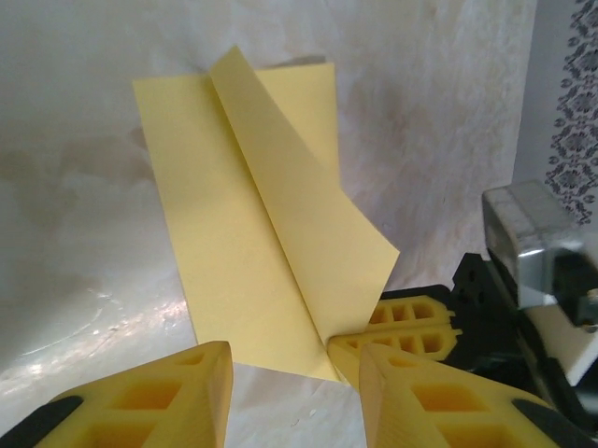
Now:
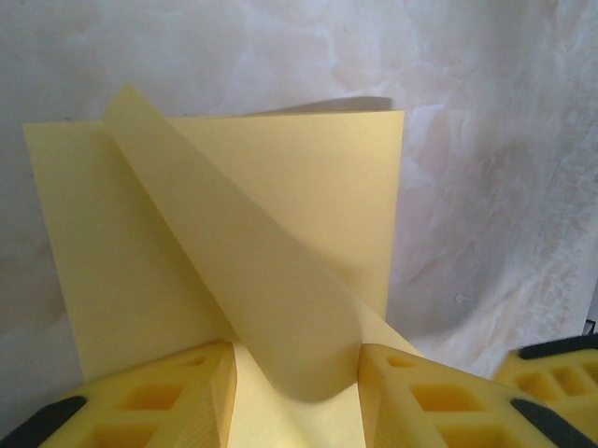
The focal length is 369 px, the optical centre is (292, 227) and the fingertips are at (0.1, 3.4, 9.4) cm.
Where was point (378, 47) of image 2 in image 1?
[311, 29]
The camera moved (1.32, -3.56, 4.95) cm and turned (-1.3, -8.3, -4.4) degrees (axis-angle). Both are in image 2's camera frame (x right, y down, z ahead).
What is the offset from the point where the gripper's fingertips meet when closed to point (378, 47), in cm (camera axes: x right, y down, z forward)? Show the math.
In image 1: (311, 29)
Lens distortion: small
Corrected for the turn = (311, 29) rotated by (1.3, 8.3, 4.4) degrees = (382, 18)
Disparity in y = 18 - 47 = -29 px
Pixels from centre = 18 - 227 = -209 px
Depth = (focal length * move down - pixels from centre * move ahead) / disparity = (369 * (-3.56) - (-209) * 4.95) / (-29) = (-1313.64 - (-1034.55)) / (-29) = -279.09 / (-29) = 9.6 cm
Right of the camera = (x - centre x) * depth / focal length = (378 - 292) * 9.6 / 369 = 2.2 cm
Down from the camera = (y - centre y) * depth / focal length = (47 - 227) * 9.6 / 369 = -4.7 cm
From the fingertips = (right, down, depth) - fingertips = (2.2, -4.7, 9.6) - (0.1, 3.4, 9.4) = (2.1, -8.1, 0.2) cm
Between the fingers? no
